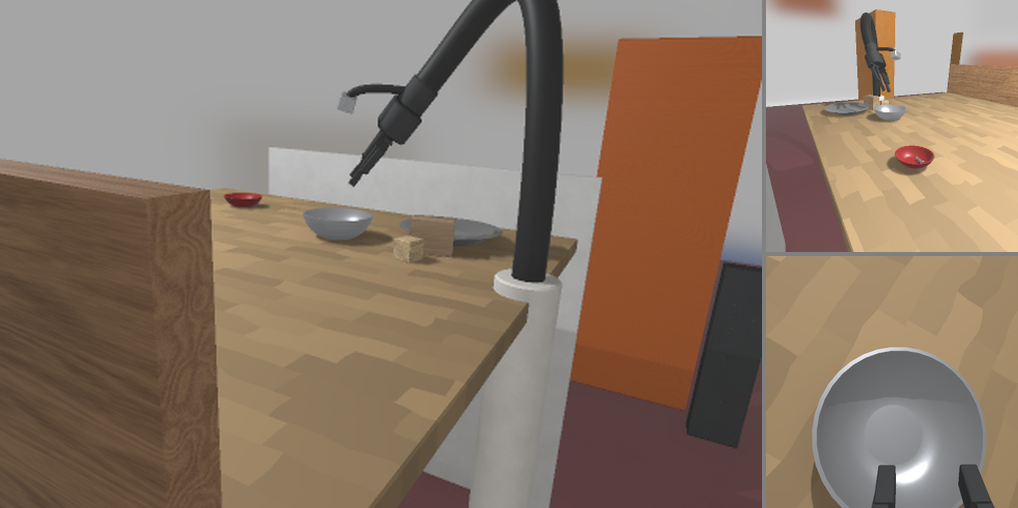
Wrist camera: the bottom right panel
**Question:** For this photo, is the spot at (866, 350) or the spot at (766, 427) closer to the camera?
**Answer:** The spot at (766, 427)

**Question:** If I'm looking through this camera, how far away is the bowl located at (898, 429)? In m, please.
**Answer:** About 0.229 meters

**Question:** Let me know whether the spot at (1015, 325) is farther from the camera than 0.4 meters.
**Answer:** No

**Question:** Judging by depth only, is the spot at (941, 500) nearer to the viewer than the spot at (804, 272)?
**Answer:** Yes

**Question:** how far away is the spot at (779, 470) from the camera in this shot
In m, please.
**Answer:** About 0.206 meters

**Question:** Between the spot at (941, 500) and the bowl located at (898, 429), how far is it? In m, please.
**Answer:** About 0.066 meters

**Question:** How far from the camera would you say the spot at (792, 476) is? In m, please.
**Answer:** About 0.206 meters

